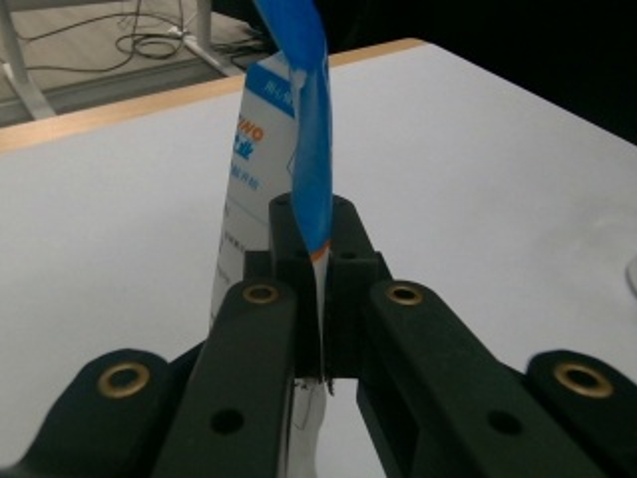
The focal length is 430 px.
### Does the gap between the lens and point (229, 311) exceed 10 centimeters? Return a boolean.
False

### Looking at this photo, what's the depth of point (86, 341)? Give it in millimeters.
207

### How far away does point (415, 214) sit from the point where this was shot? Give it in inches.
13.1

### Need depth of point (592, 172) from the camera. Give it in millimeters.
433

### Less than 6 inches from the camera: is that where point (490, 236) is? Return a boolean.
False

